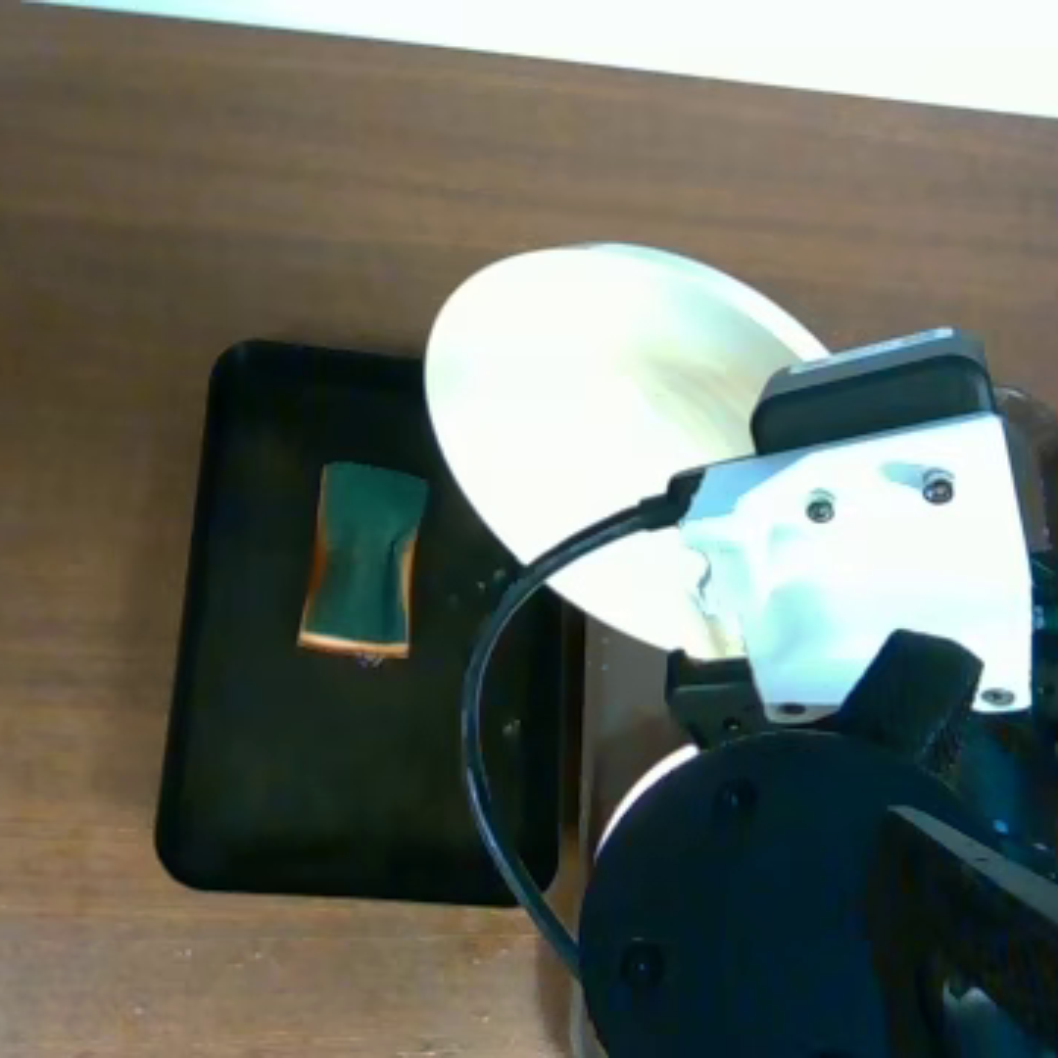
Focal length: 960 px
Q1. From the middle of the image, which direction, left or right, should a sideways sweep go so that it meets the sponge on its way to the border?
A: right
B: left
A1. B

Q2. After flipping this image so left swaps with right, is the sponge on the right or left?
A: left
B: right
A2. B

